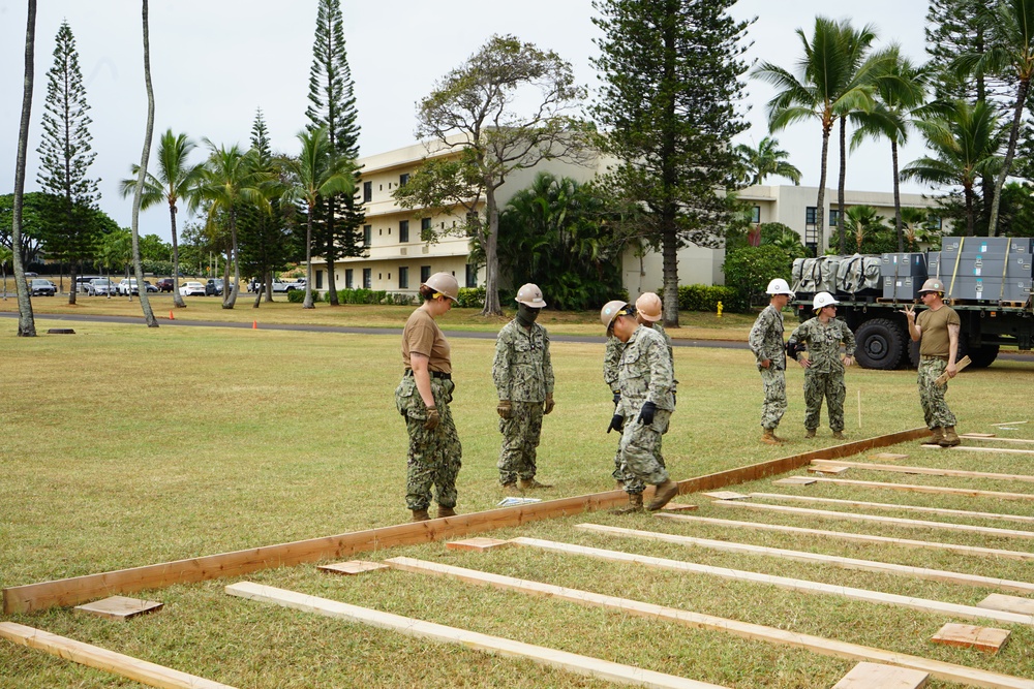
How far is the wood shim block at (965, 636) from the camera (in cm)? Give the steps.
Endpoints: (938, 631), (1005, 642)
Actual size ~ 29.7 cm
Apparent size = sqrt((1005 - 938)**2 + (642 - 631)**2) = 68 px
Focal length ~ 1040 px
Depth = focal length * actual size / apparent size = 1040 * 29.7 / 68 = 454.2 cm
